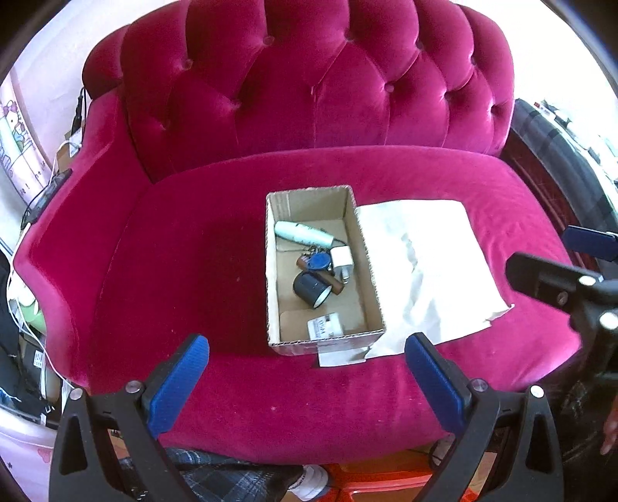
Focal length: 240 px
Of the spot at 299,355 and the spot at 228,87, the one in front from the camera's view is the spot at 299,355.
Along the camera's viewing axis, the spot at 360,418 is 23.9 cm out.
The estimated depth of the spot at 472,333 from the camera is 26.3 cm.
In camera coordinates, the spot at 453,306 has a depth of 29.1 cm.
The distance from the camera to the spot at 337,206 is 35.7 cm.
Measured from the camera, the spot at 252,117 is 45.6 cm away.
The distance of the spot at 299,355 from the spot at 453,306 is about 22.5 cm.
